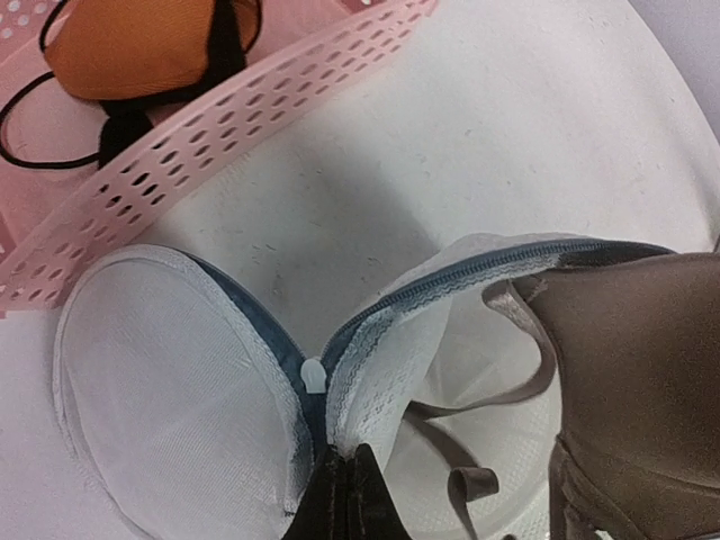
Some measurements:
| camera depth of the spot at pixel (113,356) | 16.5 centimeters |
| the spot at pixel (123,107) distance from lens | 17.5 centimeters |
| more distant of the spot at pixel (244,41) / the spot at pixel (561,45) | the spot at pixel (561,45) |
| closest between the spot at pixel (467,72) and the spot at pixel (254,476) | the spot at pixel (254,476) |
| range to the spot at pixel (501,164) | 24.1 centimeters |
